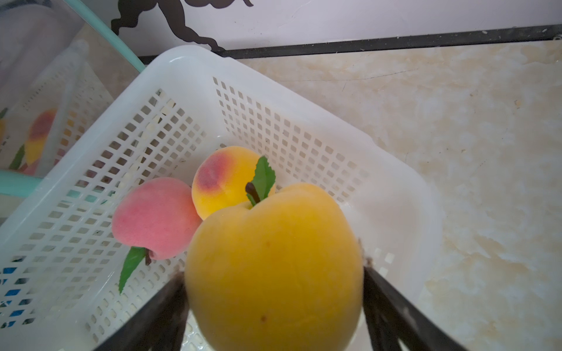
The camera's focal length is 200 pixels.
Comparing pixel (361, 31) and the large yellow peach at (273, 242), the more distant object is pixel (361, 31).
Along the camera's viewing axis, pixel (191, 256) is 8.6 cm out.
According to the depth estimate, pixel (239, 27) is 30.9 cm from the camera.
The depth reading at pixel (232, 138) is 26.0 cm.
